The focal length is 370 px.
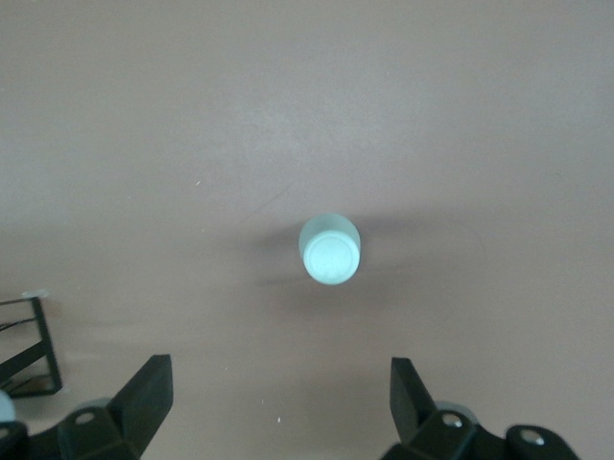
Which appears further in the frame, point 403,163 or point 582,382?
point 582,382

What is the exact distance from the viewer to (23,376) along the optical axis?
0.491m

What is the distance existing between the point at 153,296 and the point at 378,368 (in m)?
0.302

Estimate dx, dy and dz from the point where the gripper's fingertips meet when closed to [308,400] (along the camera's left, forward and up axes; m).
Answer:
(-0.009, 0.323, -0.163)

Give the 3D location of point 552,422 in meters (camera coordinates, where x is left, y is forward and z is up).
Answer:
(-0.318, 0.482, -0.250)

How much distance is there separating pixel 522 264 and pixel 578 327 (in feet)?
0.366

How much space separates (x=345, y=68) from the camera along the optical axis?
422 mm

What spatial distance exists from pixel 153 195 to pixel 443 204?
0.351 meters

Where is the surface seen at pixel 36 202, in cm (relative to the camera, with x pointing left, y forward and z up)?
(33.8, 45.6, 3.6)

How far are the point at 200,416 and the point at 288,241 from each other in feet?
0.881

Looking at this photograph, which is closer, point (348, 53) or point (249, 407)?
point (348, 53)

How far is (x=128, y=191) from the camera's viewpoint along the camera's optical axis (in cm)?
45.1

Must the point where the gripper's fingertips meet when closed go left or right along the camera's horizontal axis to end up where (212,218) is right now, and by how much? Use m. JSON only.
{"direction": "left", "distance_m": 0.107}

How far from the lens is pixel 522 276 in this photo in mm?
454

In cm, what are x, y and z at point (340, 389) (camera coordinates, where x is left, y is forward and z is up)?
(-4.0, 48.3, -20.7)

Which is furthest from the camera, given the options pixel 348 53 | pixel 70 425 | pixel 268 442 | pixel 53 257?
pixel 268 442

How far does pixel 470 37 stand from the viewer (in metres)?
0.414

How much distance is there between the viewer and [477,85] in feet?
1.382

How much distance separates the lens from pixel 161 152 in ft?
1.453

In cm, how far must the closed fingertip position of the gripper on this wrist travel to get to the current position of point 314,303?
30.5

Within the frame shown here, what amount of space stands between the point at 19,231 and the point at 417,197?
496 mm

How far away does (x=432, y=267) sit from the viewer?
0.455 meters

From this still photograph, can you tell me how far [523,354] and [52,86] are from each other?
2.178 ft

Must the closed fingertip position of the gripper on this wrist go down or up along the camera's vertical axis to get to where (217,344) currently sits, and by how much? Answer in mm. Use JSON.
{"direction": "down", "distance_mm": 86}

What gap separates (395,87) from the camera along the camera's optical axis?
1.392ft

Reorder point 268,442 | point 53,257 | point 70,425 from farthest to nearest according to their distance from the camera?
1. point 268,442
2. point 53,257
3. point 70,425
